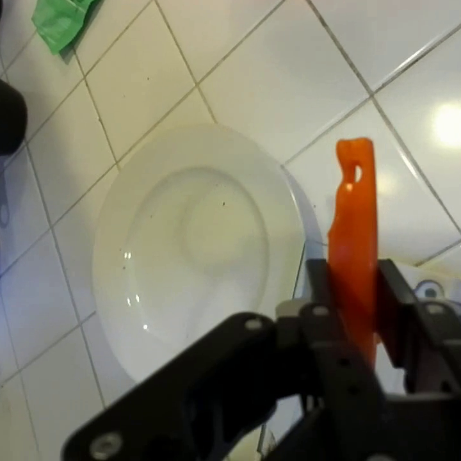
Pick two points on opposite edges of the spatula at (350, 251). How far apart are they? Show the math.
Actual size ≈ 1.7 cm
Edges: (328, 251), (377, 251)
Apparent size = 377 - 328 = 49 px
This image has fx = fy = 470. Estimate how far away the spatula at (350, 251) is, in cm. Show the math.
Distance from the camera = focal length · actual size / apparent size = 470 · 1.7 / 49 = 16.3 cm
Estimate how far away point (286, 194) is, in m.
0.312
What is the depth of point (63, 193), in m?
0.488
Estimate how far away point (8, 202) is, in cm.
54.2
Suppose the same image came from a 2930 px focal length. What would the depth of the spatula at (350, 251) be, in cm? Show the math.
Distance from the camera = focal length · actual size / apparent size = 2930 · 1.7 / 49 = 101.7 cm
